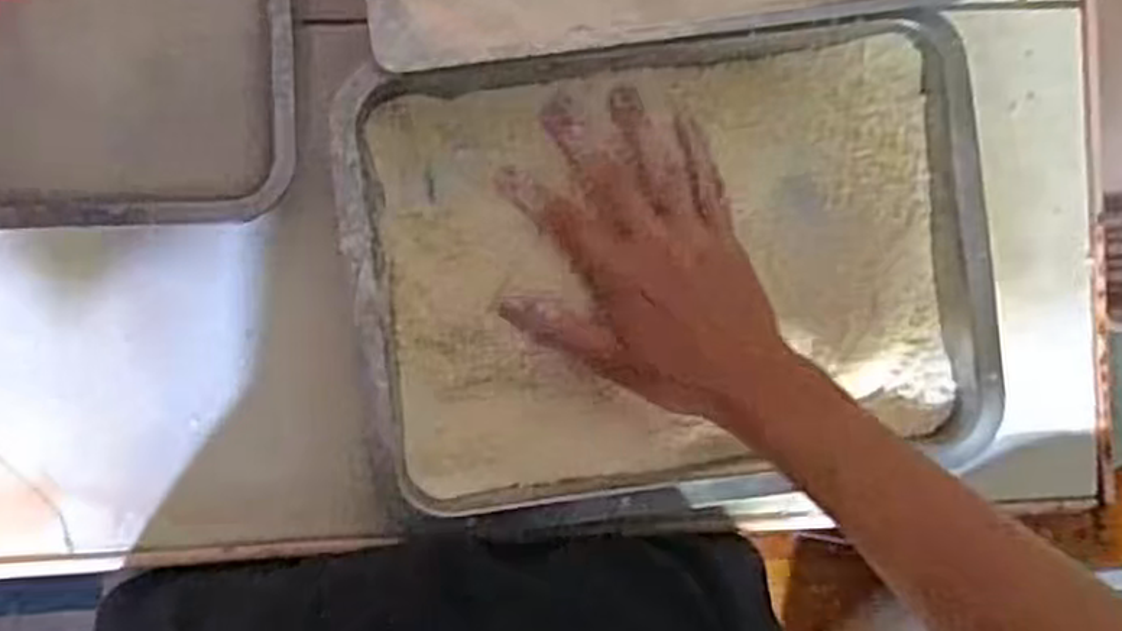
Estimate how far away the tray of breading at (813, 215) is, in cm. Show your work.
Edges: (341, 244), (992, 244)
True size ≈ 36.7 cm
Size in pixels = 992 - 341 = 651 px
Focal length ≈ 1010 px
Depth = focal length · true size / size in pixels = 1010 · 36.7 / 651 = 56.9 cm
